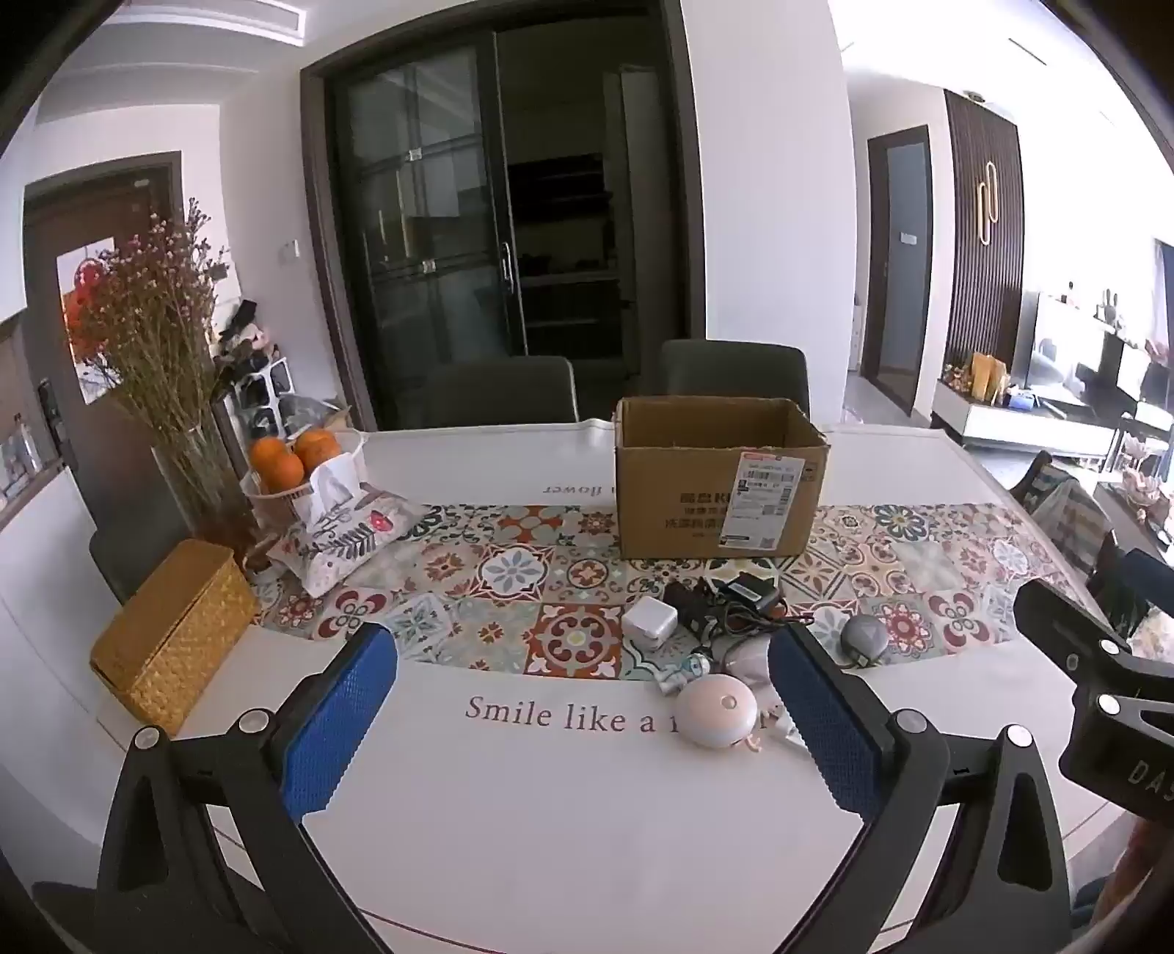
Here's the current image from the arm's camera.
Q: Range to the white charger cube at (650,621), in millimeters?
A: About 426 mm from the camera.
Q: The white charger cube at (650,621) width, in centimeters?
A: Somewhere near 4.9 cm.
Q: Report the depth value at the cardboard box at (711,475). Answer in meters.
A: I'd estimate 0.464 m.
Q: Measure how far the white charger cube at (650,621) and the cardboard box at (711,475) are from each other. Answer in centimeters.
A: 16.5 cm or so.
